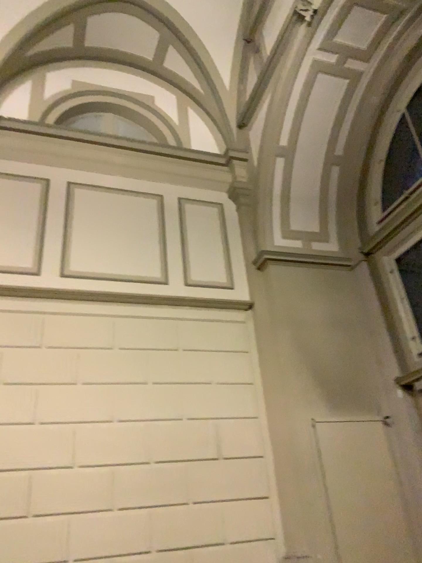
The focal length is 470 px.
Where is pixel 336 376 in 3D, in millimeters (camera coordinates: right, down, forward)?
(1283, 1019, 4777)

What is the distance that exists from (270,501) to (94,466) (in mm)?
1614

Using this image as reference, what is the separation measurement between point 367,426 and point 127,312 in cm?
259

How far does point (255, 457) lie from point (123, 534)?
1.35m

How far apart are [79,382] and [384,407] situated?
2.98m

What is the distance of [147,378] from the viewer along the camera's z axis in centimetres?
451

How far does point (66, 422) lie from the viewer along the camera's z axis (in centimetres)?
408

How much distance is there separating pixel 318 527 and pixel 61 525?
7.07 feet

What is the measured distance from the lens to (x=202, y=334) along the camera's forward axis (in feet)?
16.2

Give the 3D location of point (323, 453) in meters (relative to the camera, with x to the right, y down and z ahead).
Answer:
(1.03, 1.61, 4.28)

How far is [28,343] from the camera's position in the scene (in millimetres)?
4324

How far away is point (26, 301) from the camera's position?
4.49 m

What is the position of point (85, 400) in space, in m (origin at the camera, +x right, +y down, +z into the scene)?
(-1.12, 1.12, 4.23)

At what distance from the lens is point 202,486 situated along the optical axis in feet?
13.6

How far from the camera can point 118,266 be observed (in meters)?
4.98

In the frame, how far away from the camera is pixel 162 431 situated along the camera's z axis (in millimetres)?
4301

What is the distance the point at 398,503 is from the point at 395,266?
7.54ft

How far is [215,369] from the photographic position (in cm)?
477
